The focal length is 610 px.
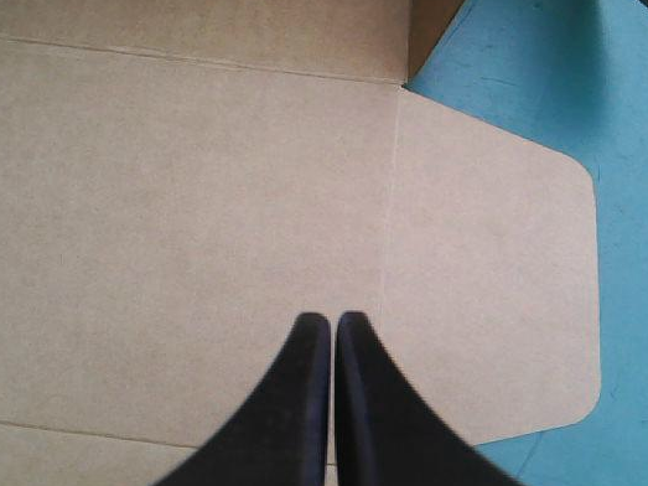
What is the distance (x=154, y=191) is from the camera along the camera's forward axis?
0.956 feet

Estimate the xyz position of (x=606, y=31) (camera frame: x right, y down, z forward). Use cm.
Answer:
(15.5, -11.6, 33.1)

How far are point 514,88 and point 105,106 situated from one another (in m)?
0.210

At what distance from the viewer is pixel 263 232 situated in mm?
288

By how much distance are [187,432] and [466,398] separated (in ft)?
0.390

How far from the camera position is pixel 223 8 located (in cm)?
32.3

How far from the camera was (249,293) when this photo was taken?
280mm

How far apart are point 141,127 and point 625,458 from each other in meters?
0.265

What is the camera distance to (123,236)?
284 mm

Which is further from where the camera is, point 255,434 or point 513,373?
point 513,373

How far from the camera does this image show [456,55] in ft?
1.057

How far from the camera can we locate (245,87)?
31.0 cm

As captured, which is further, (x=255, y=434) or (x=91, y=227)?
(x=91, y=227)

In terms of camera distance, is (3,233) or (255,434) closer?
(255,434)

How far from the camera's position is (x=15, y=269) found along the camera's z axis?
0.278 m

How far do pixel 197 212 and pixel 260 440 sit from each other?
0.221 meters

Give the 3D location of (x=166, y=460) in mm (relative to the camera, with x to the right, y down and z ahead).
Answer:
(-64, 88, 259)

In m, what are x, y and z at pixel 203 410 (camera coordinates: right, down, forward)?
(-0.050, 0.070, 0.265)

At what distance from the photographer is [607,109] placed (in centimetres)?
31.7

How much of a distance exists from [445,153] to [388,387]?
0.753 ft

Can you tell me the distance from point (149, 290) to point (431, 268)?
0.425 feet
